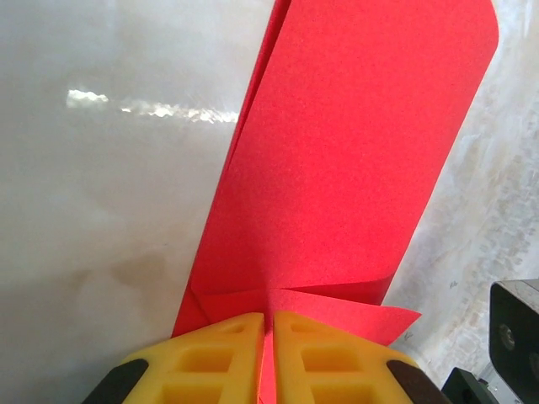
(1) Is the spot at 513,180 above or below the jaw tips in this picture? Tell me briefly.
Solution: In the picture, the spot at 513,180 is above the jaw tips.
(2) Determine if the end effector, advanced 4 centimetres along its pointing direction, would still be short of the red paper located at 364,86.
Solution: no
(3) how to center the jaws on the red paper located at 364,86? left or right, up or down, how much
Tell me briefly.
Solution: 2.6 centimetres right and 6.2 centimetres up, then it's aligned.
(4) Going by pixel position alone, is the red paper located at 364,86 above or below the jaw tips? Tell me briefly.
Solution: In the image, the red paper located at 364,86 is above the jaw tips.
